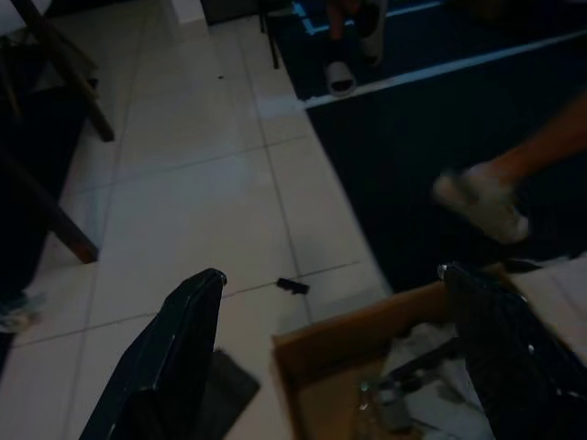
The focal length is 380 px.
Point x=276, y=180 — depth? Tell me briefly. In this image, the depth of point x=276, y=180 is roughly 44.2 in.
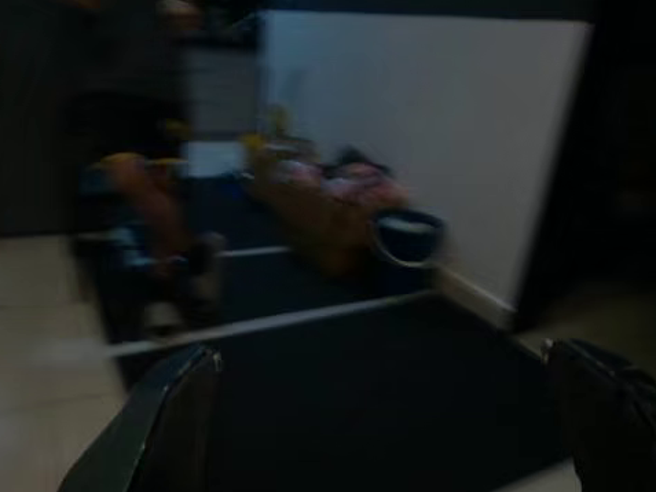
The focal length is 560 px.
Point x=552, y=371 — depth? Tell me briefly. In this image, the depth of point x=552, y=371 is roughly 4.2 in.
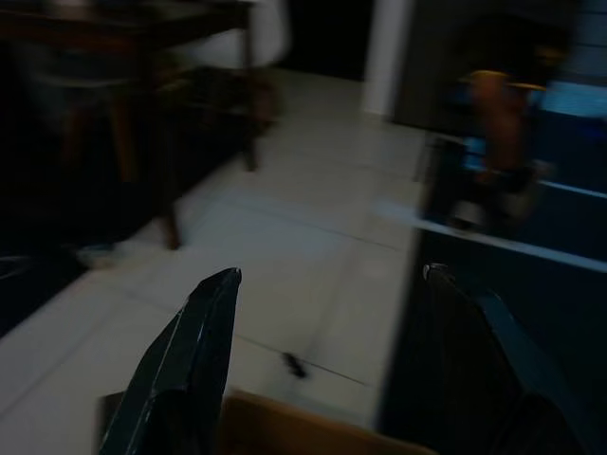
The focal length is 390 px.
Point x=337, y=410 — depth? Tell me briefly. In this image, the depth of point x=337, y=410 is roughly 33.7 in.
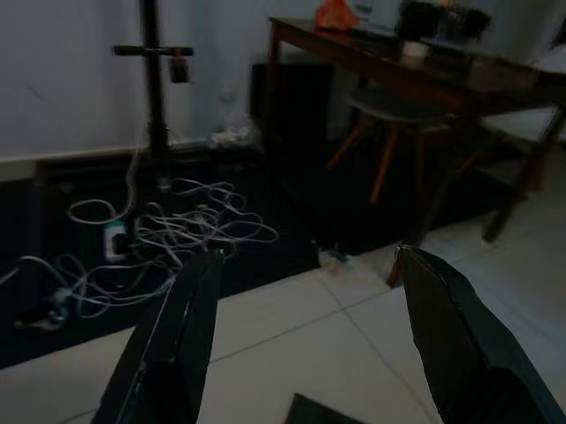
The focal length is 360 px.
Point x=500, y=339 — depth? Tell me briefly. In this image, the depth of point x=500, y=339 is roughly 2.8 in.
